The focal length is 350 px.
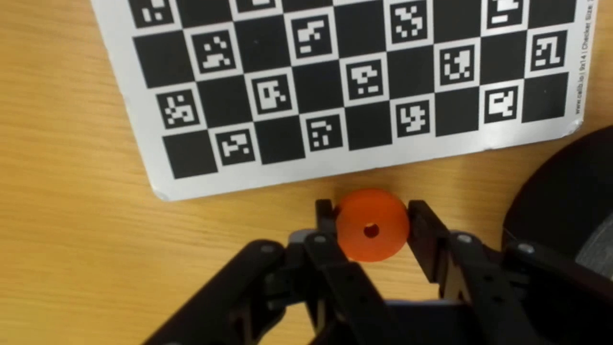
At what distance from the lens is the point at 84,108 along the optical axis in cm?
16.6

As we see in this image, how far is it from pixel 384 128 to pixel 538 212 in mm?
85

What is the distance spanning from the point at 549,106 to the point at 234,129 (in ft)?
0.460

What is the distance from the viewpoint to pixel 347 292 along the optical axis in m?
0.091

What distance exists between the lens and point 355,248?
165 millimetres

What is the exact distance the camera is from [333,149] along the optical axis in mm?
157

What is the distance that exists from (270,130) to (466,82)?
0.087 meters

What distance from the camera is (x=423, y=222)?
0.480ft

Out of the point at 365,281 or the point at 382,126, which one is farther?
the point at 382,126

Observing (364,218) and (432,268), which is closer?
(432,268)

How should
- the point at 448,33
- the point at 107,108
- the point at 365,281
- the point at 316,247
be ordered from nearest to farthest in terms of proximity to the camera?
the point at 365,281 < the point at 316,247 < the point at 448,33 < the point at 107,108

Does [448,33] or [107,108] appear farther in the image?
[107,108]

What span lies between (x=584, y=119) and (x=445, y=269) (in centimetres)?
11.2

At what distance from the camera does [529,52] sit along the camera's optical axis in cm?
14.9

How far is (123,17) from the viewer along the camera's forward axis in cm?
13.4

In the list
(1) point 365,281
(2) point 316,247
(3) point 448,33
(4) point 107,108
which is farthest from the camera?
(4) point 107,108

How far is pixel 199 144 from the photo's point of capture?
0.498 feet

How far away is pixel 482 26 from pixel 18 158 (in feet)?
0.732

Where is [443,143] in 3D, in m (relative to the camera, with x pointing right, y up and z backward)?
(0.062, 0.014, -0.160)

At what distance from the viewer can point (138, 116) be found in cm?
14.7

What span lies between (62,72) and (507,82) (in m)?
0.199

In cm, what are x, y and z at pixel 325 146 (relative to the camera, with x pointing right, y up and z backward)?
(0.8, 1.2, -15.6)

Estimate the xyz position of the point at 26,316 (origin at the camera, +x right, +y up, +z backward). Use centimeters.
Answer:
(-16.7, -8.4, -20.8)
